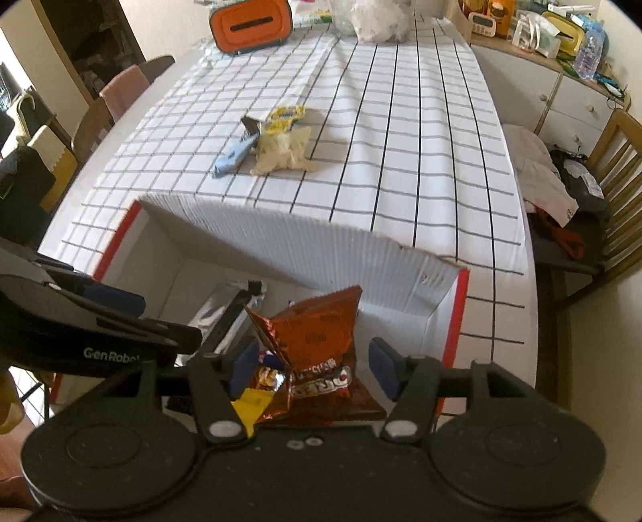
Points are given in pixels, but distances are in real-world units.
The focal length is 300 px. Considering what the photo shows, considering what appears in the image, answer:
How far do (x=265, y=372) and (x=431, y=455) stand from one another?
19.4cm

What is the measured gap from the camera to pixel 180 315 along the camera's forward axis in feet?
0.96

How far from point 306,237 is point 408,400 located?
0.16 m

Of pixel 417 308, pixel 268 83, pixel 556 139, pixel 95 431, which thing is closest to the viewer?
pixel 95 431

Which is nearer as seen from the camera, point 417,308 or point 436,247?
point 417,308

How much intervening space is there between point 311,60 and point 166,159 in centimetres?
36.2

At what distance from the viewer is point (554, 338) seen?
0.81 meters

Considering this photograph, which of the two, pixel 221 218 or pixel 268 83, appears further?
pixel 268 83

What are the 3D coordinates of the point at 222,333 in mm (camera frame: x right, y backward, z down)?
(-79, -237, 51)

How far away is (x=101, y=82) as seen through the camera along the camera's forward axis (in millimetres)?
2143

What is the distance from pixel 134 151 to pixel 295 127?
12.18 inches

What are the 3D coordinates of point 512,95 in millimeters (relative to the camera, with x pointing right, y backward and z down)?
(552, -593, -498)

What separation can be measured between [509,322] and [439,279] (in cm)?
13.0

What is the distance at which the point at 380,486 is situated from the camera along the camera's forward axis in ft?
0.14

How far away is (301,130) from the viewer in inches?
13.75

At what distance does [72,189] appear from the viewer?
1.431ft

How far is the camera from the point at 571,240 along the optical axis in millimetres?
568

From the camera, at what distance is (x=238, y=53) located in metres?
0.56

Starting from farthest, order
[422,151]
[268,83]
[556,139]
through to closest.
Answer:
[556,139] > [268,83] > [422,151]

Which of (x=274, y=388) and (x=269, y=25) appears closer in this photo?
(x=274, y=388)

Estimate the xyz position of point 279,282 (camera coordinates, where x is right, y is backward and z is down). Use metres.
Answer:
(-0.037, -0.294, 0.010)

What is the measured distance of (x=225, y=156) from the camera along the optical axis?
0.36m

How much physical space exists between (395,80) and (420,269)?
43.4 centimetres
